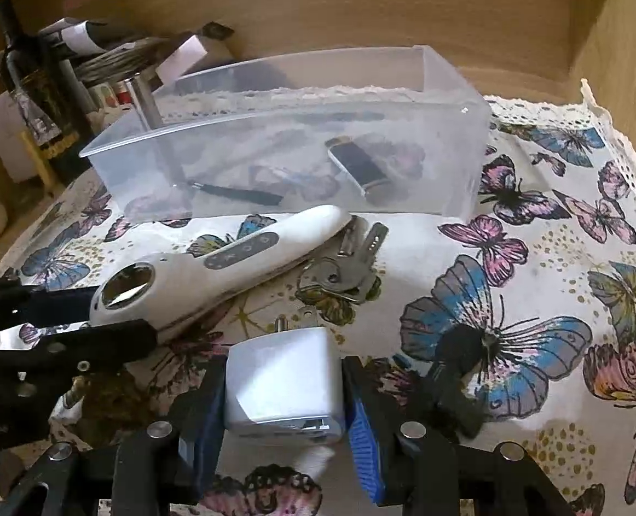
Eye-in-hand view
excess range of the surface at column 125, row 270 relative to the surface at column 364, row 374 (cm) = 4.7
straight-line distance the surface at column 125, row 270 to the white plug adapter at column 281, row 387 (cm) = 10.7
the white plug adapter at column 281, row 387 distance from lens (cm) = 8.9
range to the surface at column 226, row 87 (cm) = 31.2
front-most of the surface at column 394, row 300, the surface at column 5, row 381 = surface at column 5, row 381
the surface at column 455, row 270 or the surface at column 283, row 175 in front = surface at column 455, row 270
